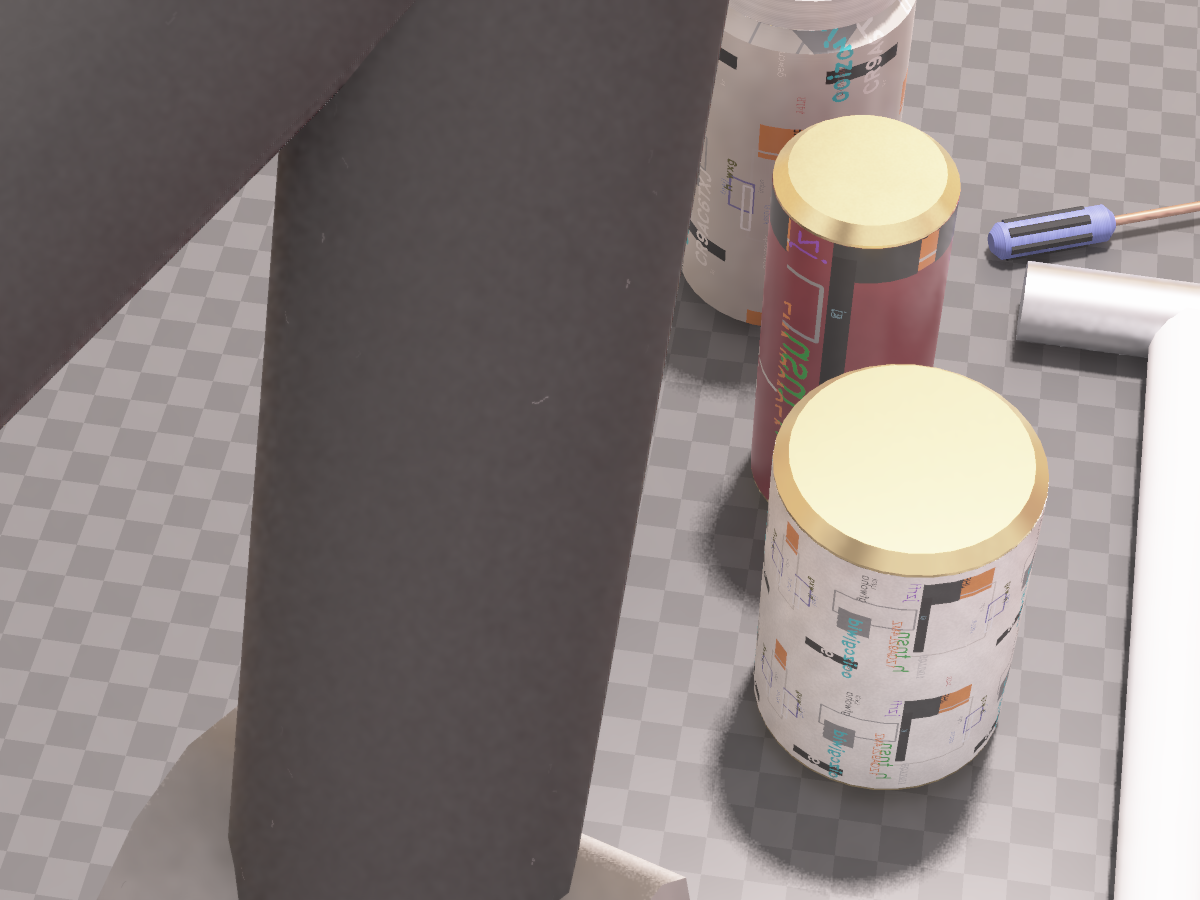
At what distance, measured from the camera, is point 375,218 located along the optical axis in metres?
0.414

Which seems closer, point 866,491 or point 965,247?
point 866,491

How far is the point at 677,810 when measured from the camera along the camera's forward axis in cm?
74.8

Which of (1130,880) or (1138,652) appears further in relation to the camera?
(1138,652)

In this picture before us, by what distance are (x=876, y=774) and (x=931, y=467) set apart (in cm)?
10.4

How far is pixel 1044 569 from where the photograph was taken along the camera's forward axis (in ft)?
2.642

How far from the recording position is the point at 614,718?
0.768 m

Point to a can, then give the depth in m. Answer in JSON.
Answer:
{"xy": [850, 261], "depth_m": 0.719}

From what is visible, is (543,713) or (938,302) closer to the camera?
(543,713)

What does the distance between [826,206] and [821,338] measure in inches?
1.78

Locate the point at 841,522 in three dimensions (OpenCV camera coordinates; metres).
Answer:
(0.063, 0.019, 0.676)

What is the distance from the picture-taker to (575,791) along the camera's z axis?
0.501 metres

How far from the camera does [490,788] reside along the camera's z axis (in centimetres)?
48.0

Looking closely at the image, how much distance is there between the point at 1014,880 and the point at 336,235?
0.384m

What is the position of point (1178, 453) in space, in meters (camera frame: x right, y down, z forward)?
(0.180, 0.001, 0.803)

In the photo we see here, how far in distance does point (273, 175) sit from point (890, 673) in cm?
33.0

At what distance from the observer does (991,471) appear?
2.255 feet

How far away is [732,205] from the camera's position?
82.8cm
